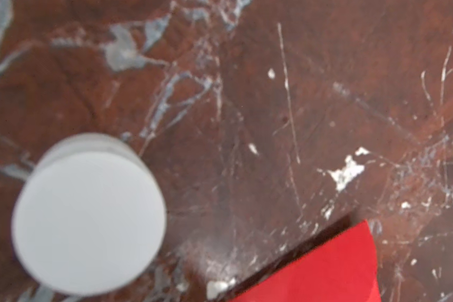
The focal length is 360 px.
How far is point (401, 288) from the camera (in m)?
0.129
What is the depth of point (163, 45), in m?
0.079
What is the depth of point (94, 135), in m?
0.074
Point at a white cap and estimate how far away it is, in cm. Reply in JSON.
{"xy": [91, 207], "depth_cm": 5.8}
